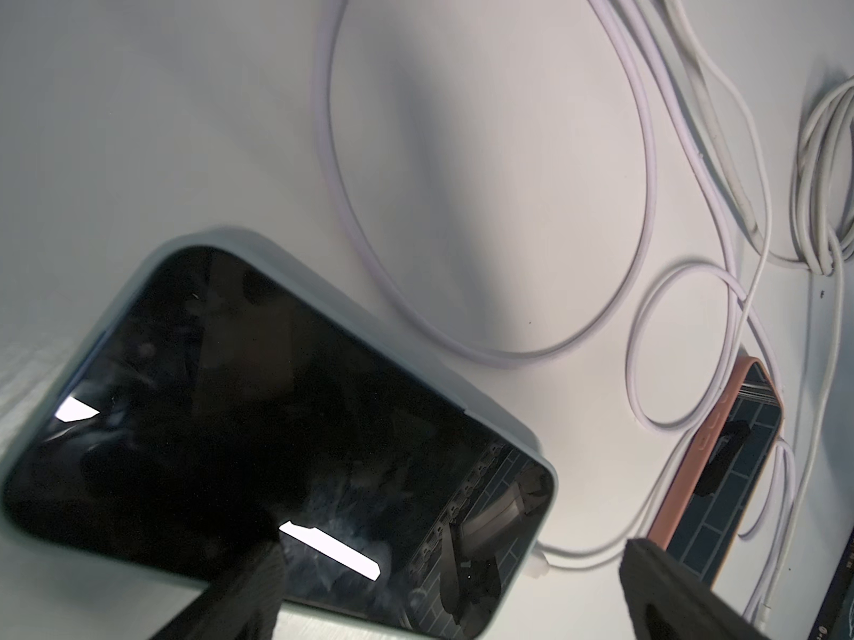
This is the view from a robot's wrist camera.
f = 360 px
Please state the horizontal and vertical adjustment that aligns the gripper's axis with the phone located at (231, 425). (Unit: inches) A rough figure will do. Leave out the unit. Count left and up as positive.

2, 1

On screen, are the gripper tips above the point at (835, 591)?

yes

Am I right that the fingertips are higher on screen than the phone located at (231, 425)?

no

